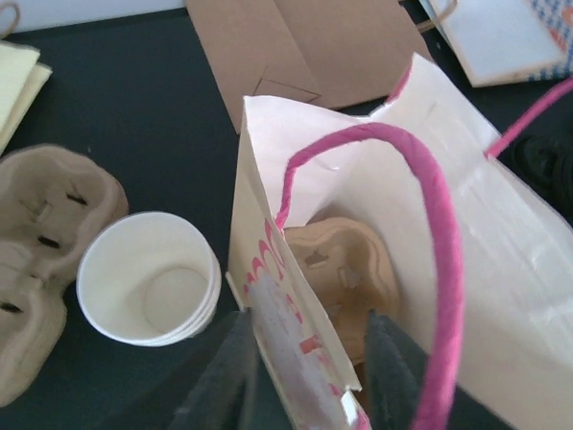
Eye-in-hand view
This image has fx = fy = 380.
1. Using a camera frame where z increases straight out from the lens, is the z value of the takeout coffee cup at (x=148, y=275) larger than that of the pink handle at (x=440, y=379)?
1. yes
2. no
1
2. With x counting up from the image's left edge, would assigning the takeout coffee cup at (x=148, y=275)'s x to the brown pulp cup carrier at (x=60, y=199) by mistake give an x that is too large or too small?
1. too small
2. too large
2
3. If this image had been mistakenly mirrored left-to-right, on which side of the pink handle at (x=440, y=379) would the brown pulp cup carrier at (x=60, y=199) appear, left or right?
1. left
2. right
2
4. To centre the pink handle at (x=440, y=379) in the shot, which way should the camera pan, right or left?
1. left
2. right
2
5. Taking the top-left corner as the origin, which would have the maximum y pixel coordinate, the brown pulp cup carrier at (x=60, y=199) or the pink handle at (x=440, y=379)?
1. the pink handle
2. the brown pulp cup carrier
1
